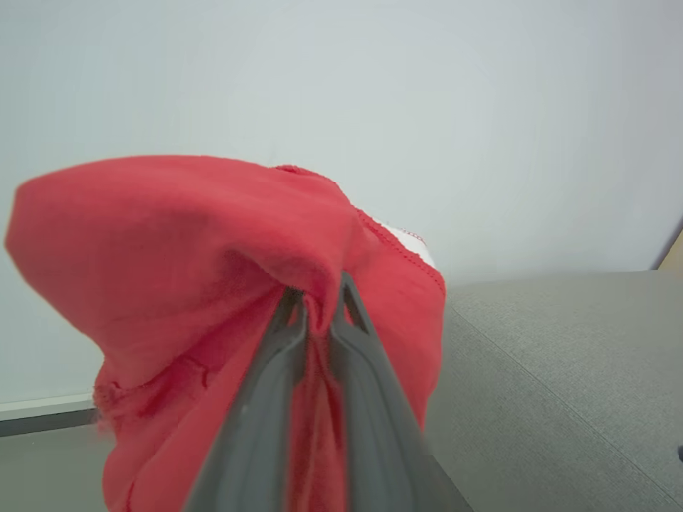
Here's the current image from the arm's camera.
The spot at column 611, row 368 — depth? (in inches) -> 18 inches
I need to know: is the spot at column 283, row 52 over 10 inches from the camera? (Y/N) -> Y
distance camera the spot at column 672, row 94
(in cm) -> 83 centimetres
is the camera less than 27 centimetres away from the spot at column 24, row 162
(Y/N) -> N
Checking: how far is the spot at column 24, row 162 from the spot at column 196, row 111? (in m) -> 0.21 metres
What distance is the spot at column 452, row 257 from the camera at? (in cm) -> 77 centimetres
